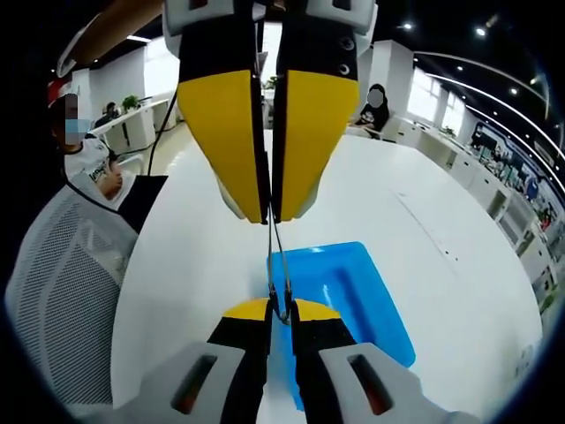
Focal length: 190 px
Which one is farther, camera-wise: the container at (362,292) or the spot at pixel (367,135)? the spot at pixel (367,135)
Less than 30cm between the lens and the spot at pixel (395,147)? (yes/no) no
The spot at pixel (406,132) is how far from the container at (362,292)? 354.7cm
